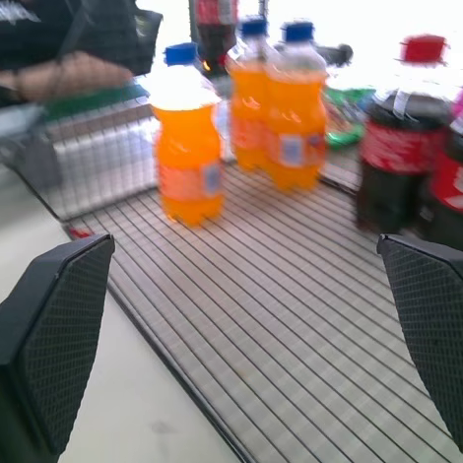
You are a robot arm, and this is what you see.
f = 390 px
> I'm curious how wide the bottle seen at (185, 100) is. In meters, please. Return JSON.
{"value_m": 0.054}
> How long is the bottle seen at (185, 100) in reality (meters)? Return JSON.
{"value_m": 0.161}
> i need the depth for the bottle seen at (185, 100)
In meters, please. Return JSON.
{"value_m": 0.317}
